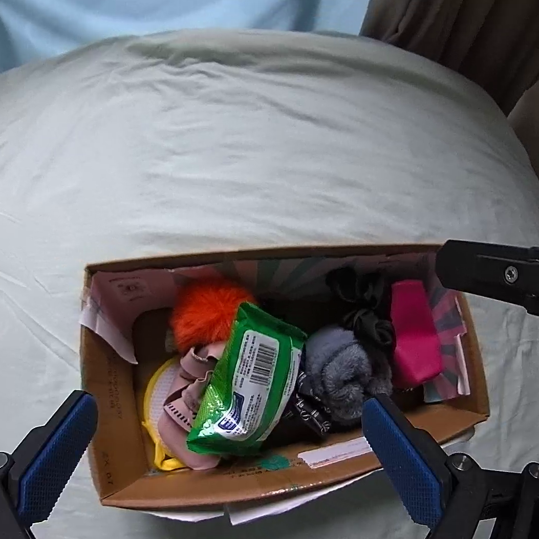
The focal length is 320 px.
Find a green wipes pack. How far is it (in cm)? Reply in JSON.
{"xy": [252, 383], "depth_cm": 20.4}
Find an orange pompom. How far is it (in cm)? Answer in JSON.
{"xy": [203, 314], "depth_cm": 22.9}
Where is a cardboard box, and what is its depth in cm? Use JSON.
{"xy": [127, 480], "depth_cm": 20.4}
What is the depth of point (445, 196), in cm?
37.2
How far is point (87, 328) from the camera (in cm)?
20.5
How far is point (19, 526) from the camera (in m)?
0.05
